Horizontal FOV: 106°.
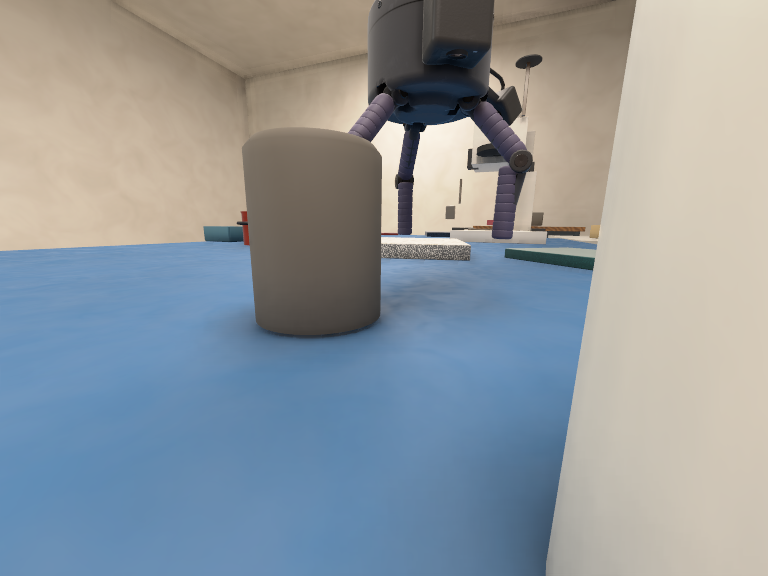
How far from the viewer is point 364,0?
3154 millimetres

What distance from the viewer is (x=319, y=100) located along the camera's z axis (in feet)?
14.727

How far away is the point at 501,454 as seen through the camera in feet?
0.271

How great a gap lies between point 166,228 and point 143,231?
286 millimetres

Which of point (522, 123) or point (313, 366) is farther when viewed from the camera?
point (522, 123)

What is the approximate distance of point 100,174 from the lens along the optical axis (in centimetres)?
323.9

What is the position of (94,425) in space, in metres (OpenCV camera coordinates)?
(-0.091, 0.043, 0.092)

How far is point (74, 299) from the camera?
9.55 inches

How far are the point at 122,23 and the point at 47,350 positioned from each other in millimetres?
5181

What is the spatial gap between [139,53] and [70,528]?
5.272m

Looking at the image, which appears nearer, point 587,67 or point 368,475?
point 368,475

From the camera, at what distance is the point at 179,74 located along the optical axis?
12.858ft

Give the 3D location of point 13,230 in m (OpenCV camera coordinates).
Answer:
(-3.403, -0.528, 2.691)

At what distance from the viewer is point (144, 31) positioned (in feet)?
11.512

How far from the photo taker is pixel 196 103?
4165mm

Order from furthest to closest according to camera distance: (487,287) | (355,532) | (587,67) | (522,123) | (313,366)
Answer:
(587,67) → (522,123) → (487,287) → (313,366) → (355,532)

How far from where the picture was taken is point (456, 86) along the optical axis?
0.176 metres

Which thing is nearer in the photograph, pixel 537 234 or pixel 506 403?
pixel 506 403

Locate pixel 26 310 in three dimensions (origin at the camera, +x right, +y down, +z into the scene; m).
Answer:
(-0.257, 0.016, 0.211)

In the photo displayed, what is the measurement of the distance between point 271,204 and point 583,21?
4.792 meters

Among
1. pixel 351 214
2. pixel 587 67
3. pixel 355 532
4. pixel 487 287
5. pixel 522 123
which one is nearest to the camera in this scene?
pixel 355 532

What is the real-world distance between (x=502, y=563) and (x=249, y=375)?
10.6 centimetres

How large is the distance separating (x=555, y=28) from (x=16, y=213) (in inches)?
229.41
